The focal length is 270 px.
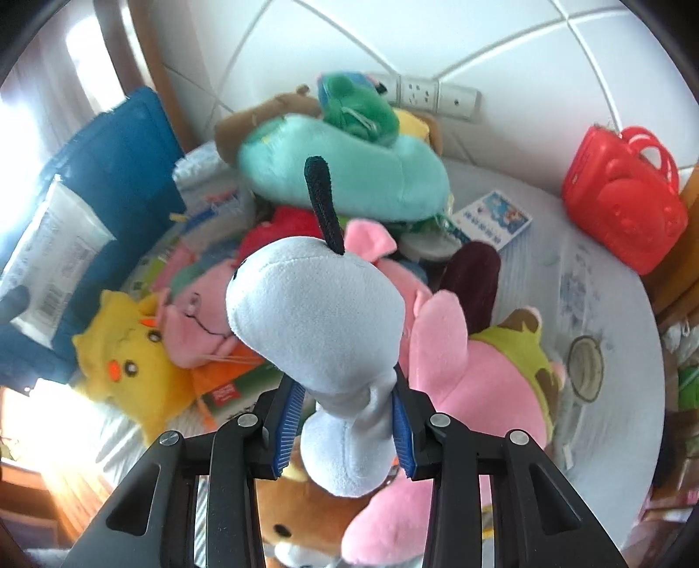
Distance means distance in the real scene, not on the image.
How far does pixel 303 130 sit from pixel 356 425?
0.24 m

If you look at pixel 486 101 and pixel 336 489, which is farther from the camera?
pixel 486 101

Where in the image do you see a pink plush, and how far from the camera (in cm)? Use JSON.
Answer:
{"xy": [481, 376], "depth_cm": 16.8}

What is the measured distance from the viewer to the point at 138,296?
392 millimetres

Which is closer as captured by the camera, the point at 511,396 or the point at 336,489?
the point at 336,489

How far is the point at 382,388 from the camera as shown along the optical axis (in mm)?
94

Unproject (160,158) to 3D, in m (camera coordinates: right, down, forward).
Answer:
(-0.325, -0.247, 0.344)

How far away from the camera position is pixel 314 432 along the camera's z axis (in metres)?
0.11

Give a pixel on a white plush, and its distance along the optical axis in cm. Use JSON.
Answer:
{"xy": [319, 315], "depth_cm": 8.1}

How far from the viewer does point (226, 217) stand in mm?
251

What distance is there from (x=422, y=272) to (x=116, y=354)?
1.211 feet

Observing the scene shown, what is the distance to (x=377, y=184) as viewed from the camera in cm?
22.6

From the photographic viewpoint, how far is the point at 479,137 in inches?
19.04

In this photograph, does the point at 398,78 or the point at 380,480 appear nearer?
the point at 380,480

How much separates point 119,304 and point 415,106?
68.2cm

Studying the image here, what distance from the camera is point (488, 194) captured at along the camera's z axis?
444 millimetres

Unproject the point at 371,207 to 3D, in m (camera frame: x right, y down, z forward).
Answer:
(0.024, -0.082, 0.234)

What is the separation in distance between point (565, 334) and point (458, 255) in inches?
9.59

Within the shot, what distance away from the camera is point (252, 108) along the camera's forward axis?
0.46 metres
